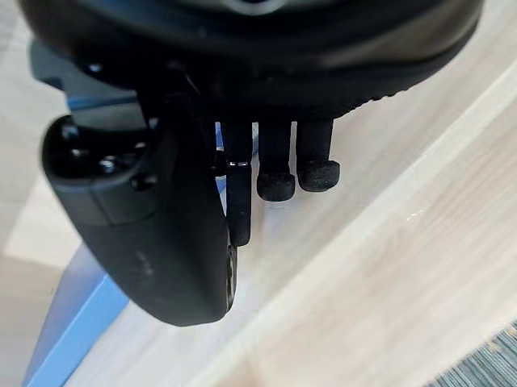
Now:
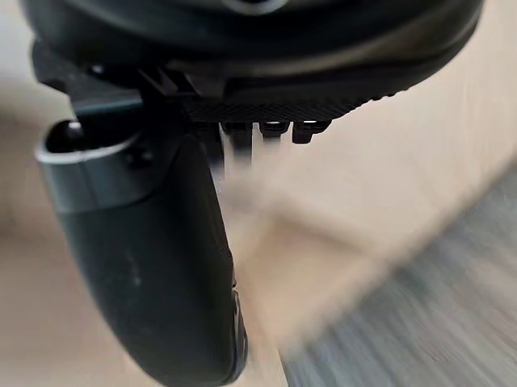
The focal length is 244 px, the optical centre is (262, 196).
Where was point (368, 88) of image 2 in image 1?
on the gripper
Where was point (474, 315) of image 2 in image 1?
out of view
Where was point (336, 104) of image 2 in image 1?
on the gripper
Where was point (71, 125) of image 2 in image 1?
on the gripper
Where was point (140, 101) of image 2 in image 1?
on the gripper
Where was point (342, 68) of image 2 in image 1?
on the gripper
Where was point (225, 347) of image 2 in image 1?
on the gripper
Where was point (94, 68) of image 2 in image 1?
on the gripper
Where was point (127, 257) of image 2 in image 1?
on the gripper
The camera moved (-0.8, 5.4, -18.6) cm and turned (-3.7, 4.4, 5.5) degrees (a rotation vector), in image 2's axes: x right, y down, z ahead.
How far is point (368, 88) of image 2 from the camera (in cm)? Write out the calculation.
Match in image 1: it moves with the camera, so can't triangulate
Depth ≈ 5.9 cm
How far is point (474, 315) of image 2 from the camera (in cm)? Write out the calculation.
Match in image 1: out of view, so can't triangulate
Depth ≈ 45.8 cm
